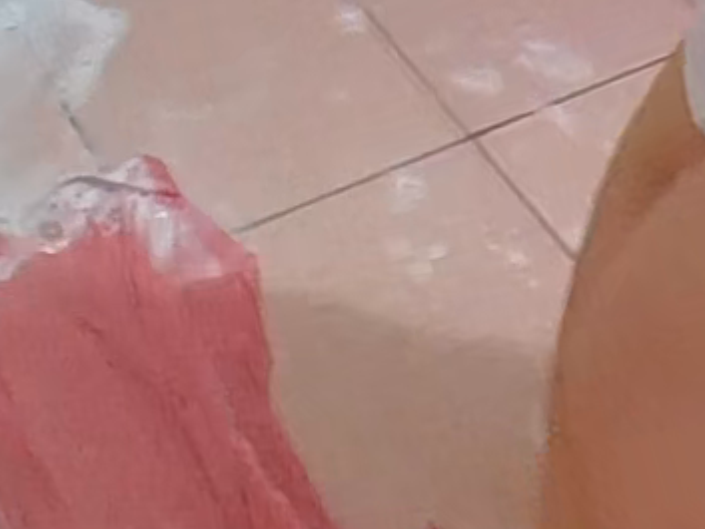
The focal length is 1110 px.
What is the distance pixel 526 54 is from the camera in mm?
680

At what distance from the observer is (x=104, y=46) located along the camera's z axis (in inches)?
24.58

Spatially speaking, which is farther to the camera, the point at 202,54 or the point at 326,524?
the point at 202,54

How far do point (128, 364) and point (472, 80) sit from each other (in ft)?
0.900

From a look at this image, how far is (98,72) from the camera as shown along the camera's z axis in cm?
61.1

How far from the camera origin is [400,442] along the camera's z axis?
1.729ft

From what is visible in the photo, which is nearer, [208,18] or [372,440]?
[372,440]

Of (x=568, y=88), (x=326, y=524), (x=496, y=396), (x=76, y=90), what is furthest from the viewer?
(x=568, y=88)

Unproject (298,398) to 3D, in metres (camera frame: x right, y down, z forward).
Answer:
(-0.026, 0.062, 0.532)

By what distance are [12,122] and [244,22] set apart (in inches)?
6.16

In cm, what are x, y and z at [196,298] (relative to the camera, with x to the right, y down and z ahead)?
(-7.7, 1.7, 54.8)

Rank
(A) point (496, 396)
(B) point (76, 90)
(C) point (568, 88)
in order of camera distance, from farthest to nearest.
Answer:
(C) point (568, 88)
(B) point (76, 90)
(A) point (496, 396)

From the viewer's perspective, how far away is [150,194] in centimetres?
56.6

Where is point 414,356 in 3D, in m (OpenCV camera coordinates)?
(0.029, 0.044, 0.558)

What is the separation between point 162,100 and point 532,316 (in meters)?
0.229

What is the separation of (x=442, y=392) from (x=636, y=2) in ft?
1.003

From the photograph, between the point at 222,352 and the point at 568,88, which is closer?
the point at 222,352

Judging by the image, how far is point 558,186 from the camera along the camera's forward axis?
24.76 inches

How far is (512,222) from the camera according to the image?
615mm

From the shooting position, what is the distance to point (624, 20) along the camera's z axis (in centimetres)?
70.0

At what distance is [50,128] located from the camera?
59.1cm

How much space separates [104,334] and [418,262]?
16.8cm

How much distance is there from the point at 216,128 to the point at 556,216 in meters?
0.189
